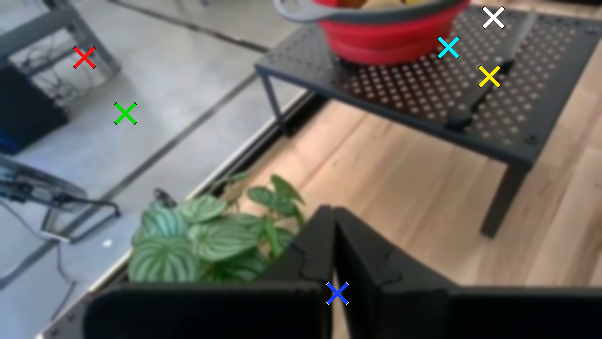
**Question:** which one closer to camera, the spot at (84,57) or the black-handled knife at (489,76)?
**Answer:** black-handled knife at (489,76)

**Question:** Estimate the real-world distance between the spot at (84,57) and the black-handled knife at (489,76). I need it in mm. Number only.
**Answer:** 3557

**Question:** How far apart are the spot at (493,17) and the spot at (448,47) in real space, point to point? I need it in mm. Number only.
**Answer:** 76

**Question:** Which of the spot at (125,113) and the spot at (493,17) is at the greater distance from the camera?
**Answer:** spot at (125,113)

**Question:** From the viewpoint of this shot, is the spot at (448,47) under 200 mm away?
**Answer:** no

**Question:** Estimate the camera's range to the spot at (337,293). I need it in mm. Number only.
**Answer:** 329

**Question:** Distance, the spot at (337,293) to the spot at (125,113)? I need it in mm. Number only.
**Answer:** 2425

